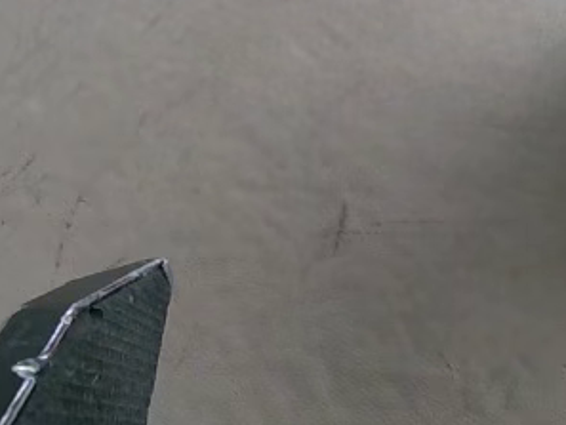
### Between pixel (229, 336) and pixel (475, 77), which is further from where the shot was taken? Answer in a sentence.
Pixel (475, 77) is farther.

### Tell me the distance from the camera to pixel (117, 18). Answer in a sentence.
It's about 0.18 metres away.

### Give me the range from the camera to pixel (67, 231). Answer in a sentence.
It's 0.15 metres away.

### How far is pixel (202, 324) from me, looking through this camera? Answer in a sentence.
Its depth is about 0.13 metres.

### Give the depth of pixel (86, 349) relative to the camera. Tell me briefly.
Approximately 0.08 metres.

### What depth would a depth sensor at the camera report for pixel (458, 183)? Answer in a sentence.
The depth is 0.14 metres.

